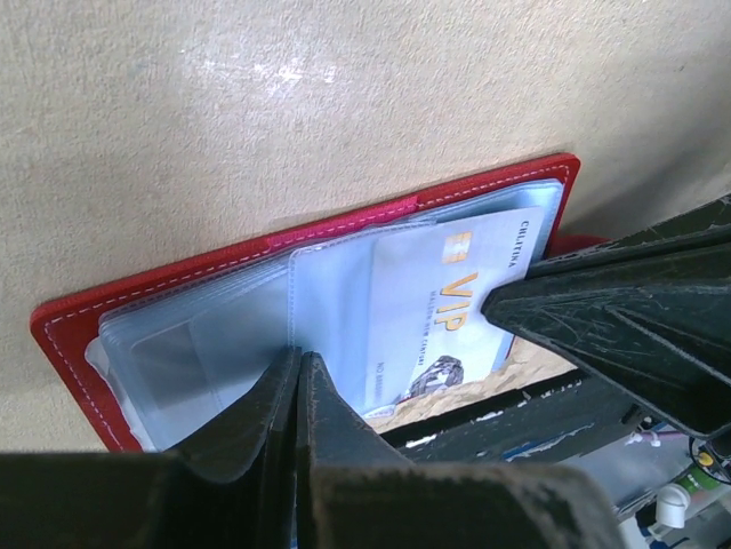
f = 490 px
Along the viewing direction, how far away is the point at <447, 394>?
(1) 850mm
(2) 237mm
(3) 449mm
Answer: 2
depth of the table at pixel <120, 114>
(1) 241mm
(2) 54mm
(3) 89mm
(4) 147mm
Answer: 3
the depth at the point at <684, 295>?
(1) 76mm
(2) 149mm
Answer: 2
